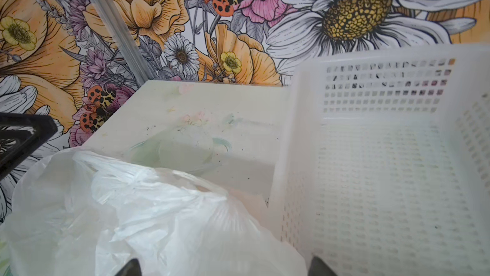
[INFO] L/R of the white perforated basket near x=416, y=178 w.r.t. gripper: right
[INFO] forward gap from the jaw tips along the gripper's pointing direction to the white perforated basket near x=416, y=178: 17.8 cm
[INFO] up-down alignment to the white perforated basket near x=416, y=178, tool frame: 7.6 cm down
